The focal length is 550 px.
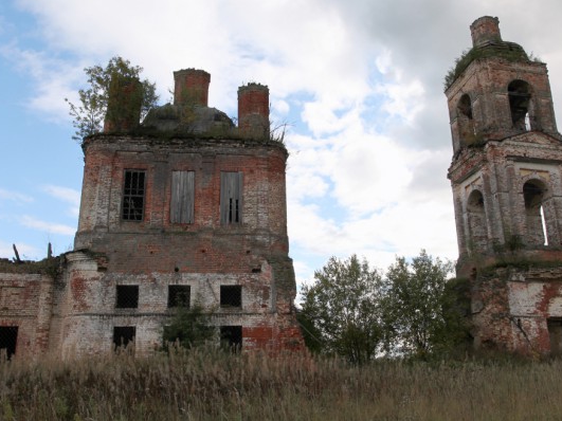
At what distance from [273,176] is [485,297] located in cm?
933

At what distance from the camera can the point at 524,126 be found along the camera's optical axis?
25605mm

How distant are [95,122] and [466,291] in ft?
53.6

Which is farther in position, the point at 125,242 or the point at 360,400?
the point at 125,242

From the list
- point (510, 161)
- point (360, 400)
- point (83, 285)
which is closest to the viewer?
point (360, 400)

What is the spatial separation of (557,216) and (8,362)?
21.0 metres

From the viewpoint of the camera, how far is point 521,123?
25.9m

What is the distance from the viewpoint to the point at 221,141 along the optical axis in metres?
20.3

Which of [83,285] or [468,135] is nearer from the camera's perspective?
[83,285]

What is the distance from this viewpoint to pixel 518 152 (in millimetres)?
22929

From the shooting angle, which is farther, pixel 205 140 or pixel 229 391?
pixel 205 140

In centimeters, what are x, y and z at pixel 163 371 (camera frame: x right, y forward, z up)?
(-190, 887, -260)

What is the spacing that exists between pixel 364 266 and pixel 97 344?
1046cm

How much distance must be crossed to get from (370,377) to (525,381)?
3.22m

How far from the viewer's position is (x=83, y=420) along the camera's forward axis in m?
7.23

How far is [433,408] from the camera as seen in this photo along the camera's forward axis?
753cm

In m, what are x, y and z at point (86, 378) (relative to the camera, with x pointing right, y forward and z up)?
(-3.13, 8.81, -2.69)

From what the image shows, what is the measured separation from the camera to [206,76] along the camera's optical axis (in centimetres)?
2497

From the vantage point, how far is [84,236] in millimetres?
18947

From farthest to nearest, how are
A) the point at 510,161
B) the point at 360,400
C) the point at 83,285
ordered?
the point at 510,161 → the point at 83,285 → the point at 360,400

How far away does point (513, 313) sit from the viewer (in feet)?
67.1

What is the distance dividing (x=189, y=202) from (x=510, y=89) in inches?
631

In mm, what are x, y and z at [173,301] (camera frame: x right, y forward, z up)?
(-3641, 18460, -3076)
